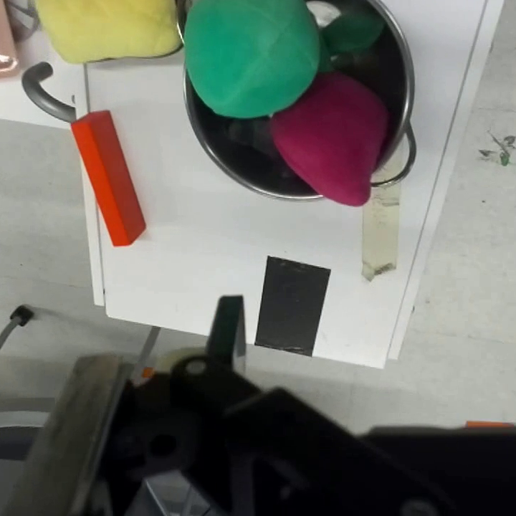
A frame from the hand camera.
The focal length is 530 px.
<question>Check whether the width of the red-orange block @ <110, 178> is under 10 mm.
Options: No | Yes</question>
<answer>No</answer>
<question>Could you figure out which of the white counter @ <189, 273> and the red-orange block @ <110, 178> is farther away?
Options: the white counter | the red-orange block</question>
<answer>the white counter</answer>
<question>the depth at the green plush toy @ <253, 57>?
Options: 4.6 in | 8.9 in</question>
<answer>8.9 in</answer>
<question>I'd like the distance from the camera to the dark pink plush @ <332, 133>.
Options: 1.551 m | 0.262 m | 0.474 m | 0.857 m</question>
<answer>0.262 m</answer>
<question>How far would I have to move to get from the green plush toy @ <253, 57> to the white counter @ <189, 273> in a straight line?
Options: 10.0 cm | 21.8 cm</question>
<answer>21.8 cm</answer>
